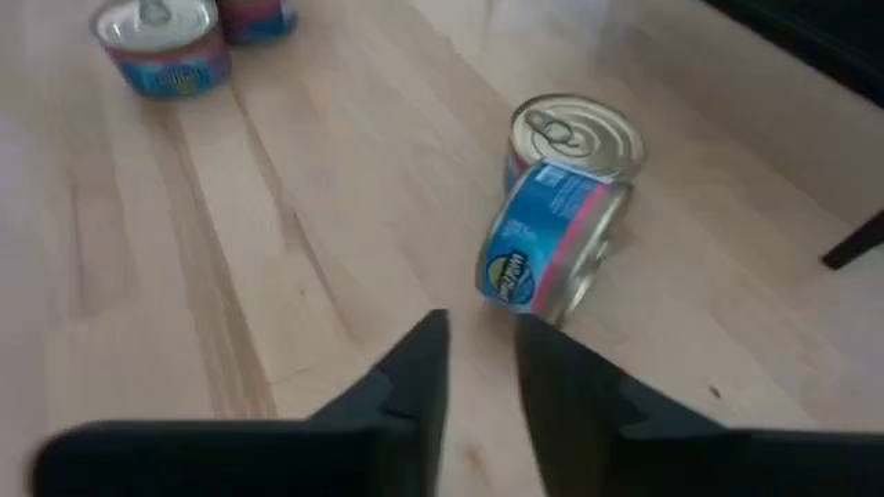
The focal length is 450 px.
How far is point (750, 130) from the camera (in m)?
0.363
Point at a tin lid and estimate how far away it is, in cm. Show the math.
Position in the image: (569, 130)
Edges: (512, 122), (644, 146)
Size in the image = √((644 − 512)² + (146 − 122)²) = 134 px
Physical size ≈ 8.2 cm
Depth = focal length × physical size ÷ size in the image = 450 × 8.2 ÷ 134 = 27.5 cm
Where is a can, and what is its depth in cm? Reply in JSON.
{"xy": [158, 35], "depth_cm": 31.7}
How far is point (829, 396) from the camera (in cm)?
23.4
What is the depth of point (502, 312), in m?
0.252
